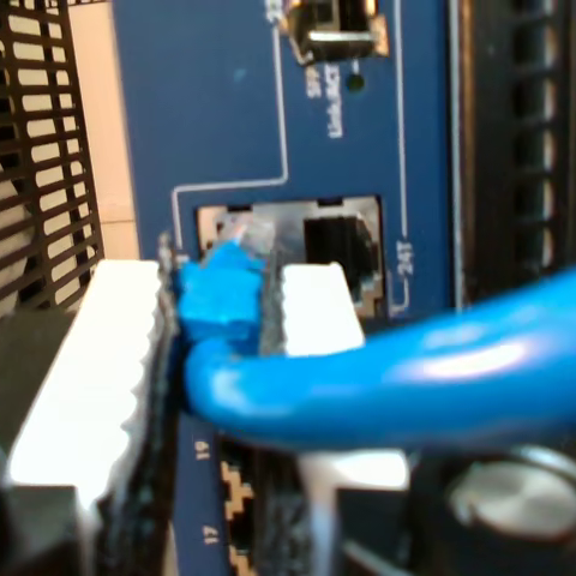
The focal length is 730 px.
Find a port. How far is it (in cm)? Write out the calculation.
Position in the image: (329, 30)
Endpoints: (288, 34), (386, 22)
Size in pixels = sqrt((386 - 288)**2 + (34 - 22)**2) = 99 px
Real size ~ 1.2 cm
Distance from the camera = focal length * real size / size in pixels = 730 * 1.2 / 99 = 8.8 cm
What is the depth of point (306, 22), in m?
0.094
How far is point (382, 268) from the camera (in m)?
0.102
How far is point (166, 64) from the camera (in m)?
0.098
